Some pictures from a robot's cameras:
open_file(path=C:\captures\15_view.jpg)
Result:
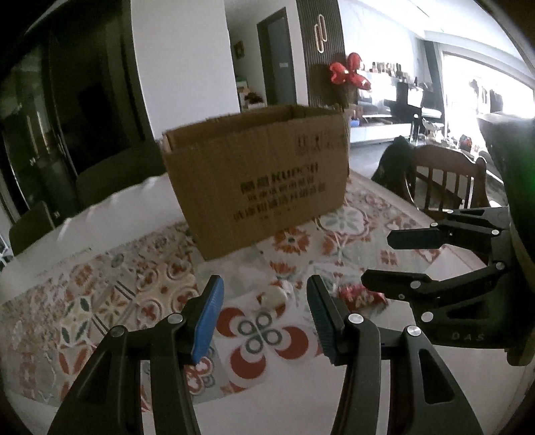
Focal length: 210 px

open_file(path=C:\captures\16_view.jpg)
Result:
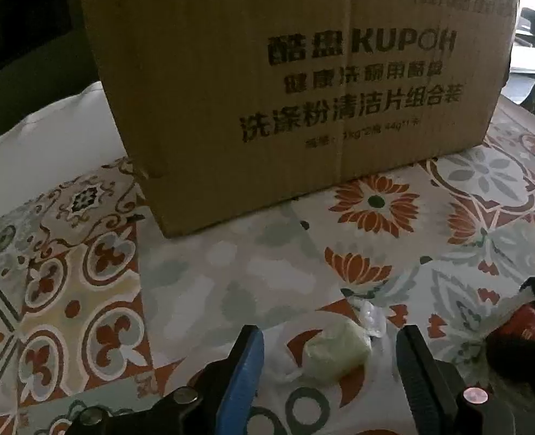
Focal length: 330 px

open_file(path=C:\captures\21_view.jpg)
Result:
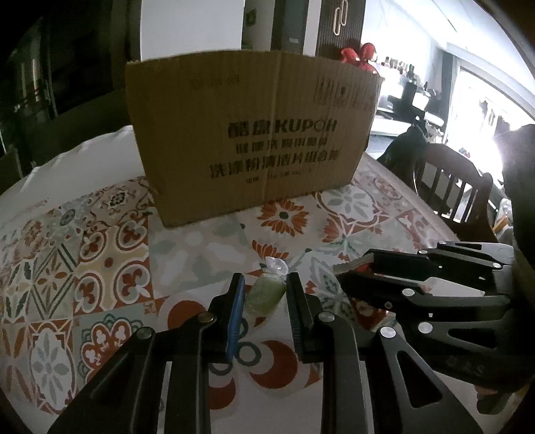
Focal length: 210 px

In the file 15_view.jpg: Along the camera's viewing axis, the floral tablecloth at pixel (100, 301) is 21.8 cm out.
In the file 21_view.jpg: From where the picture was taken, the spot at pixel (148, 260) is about 16.0 cm away.
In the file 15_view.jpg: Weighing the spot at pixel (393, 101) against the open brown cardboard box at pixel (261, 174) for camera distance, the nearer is the open brown cardboard box at pixel (261, 174).
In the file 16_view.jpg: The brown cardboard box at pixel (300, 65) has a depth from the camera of 13.3 cm.
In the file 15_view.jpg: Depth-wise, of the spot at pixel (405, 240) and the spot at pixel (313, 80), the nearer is the spot at pixel (405, 240).
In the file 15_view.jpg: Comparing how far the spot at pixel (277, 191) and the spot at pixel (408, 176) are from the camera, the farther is the spot at pixel (408, 176).
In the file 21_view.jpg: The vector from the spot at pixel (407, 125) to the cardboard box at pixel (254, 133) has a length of 360.2 cm.
